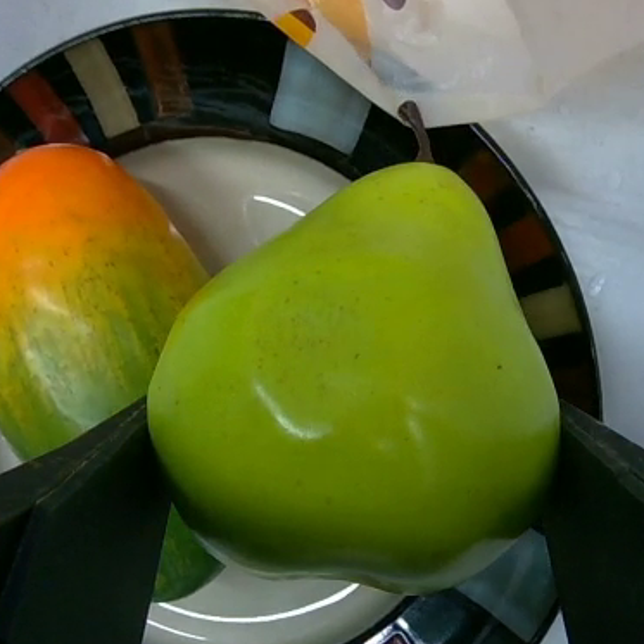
Operator: Is the target, the mango, left or right of where the fingers are?
Robot: left
Operator: Do you know how far the fingertips are from the green pear? Measure in inches. Just the number.
Robot: 2.0
Operator: whats the distance gripper tips -> the plate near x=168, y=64
Measure in inches. Just the number.
Robot: 4.3
Operator: remaining TCP advance to the mango? Measure in inches. Just the number.
Robot: 0.7
